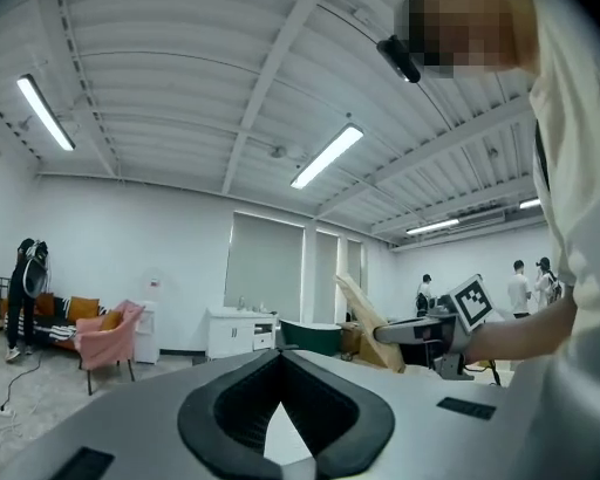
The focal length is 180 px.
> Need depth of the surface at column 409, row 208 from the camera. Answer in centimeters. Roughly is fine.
315 cm.
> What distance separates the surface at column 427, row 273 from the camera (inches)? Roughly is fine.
167 in.
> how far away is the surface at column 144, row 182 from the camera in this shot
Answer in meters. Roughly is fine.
2.23 m.
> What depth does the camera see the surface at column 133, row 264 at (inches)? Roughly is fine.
80 in.
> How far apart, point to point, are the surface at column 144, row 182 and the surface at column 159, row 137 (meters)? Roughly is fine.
0.94 m.
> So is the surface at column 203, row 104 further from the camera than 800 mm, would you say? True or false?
True.
